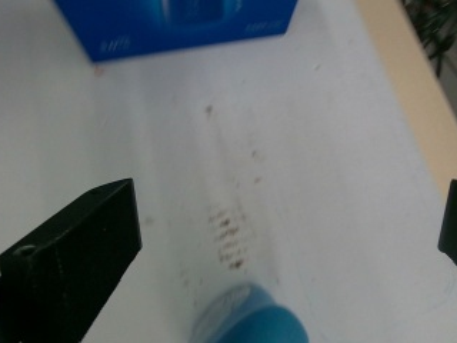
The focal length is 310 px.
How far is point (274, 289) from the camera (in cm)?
32.8
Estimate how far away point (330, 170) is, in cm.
37.3
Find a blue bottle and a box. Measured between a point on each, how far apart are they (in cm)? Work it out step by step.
Blue bottle: at (243, 317), depth ≈ 18.2 cm
Box: at (122, 27), depth ≈ 32.2 cm
Gap across the image ≈ 27.1 cm
Depth gap = 32.2 − 18.2 = 14.0 cm
Distance = √(gap across the image² + depth gap²) = √(27.1² + 14.0²) = 30.5 cm
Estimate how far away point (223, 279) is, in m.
0.323
